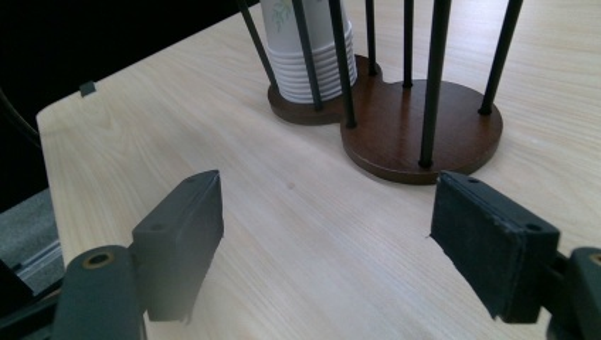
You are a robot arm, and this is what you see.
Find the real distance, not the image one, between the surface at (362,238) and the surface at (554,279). 11.3 cm
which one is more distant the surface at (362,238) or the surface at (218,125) the surface at (218,125)
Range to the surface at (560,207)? 16.1 cm
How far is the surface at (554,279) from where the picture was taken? 6.3 cm
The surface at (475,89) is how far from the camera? 24.7 cm
